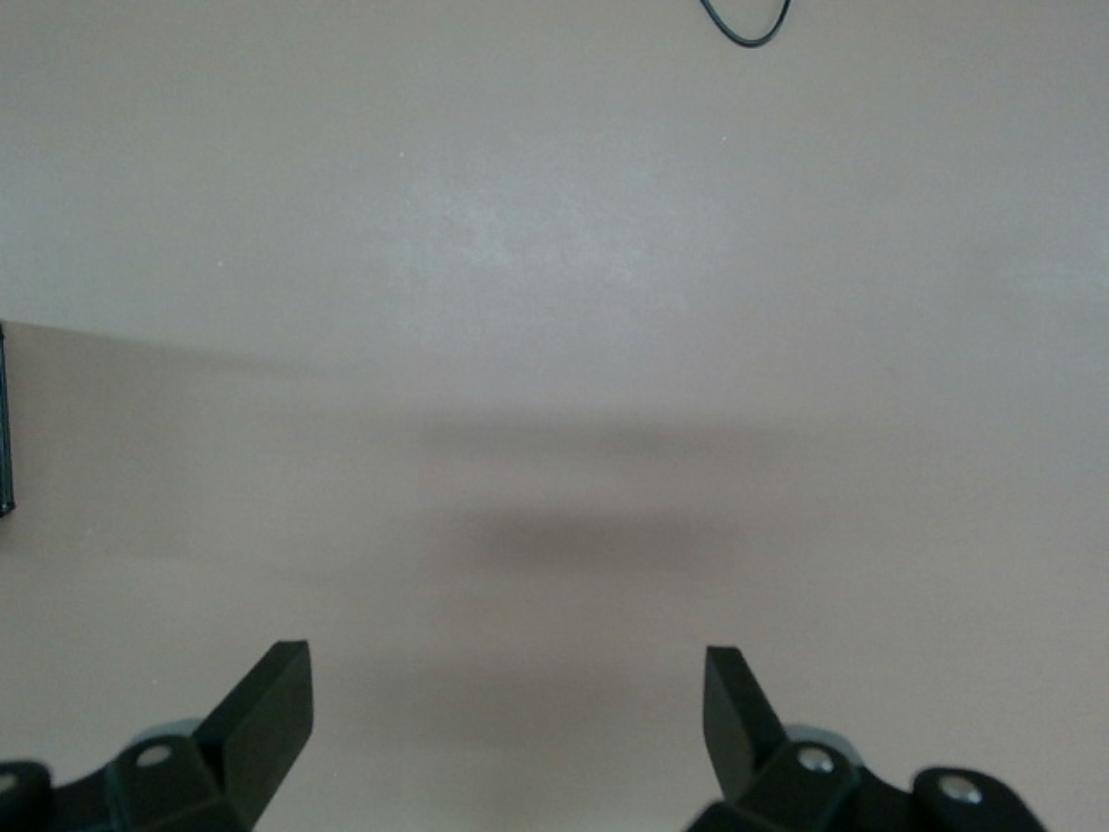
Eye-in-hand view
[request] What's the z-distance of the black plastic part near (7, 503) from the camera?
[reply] 0.540 metres.
